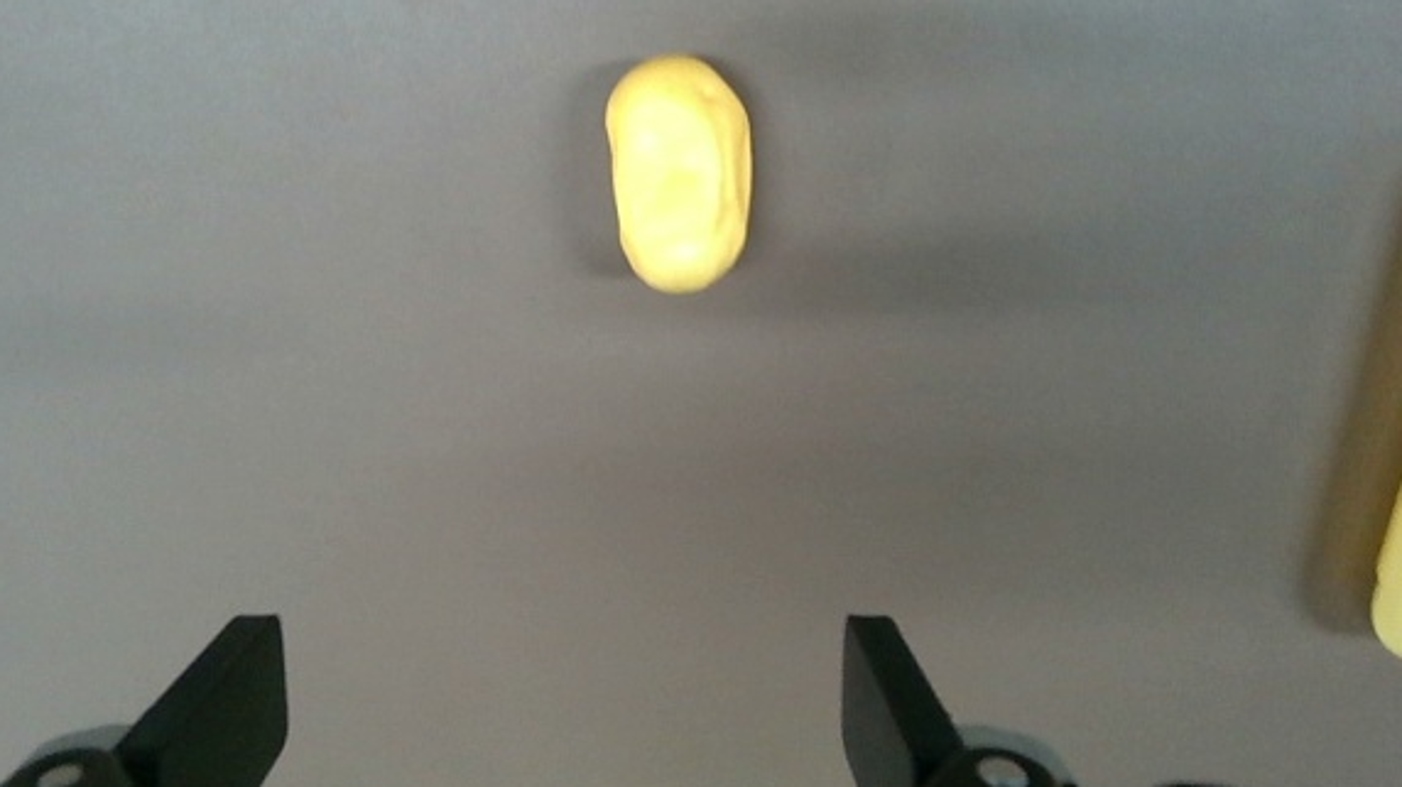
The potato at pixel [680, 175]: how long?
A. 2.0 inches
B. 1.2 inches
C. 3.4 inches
C.
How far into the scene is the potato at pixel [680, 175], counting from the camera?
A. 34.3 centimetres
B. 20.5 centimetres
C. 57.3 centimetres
A.
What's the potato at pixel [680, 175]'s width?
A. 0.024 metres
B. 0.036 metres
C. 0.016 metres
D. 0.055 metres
D.
